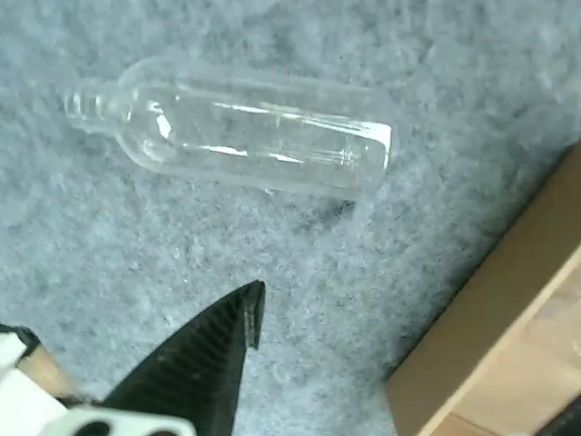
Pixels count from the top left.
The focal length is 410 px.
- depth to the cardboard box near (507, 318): 0.17 m
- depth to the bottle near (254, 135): 0.17 m
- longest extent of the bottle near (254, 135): 0.14 m
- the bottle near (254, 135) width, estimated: 0.05 m
